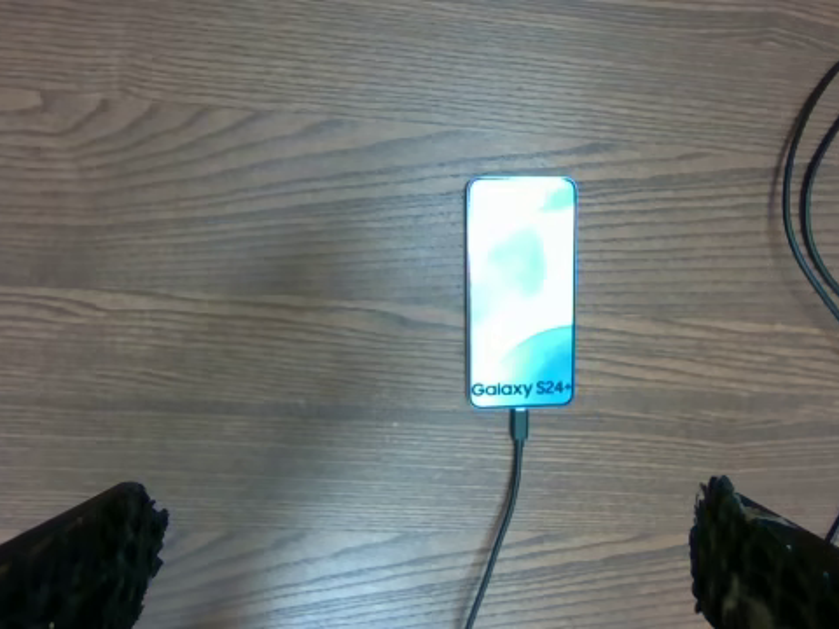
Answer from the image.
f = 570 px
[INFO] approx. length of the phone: 157 mm.
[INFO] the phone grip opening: 74 mm.
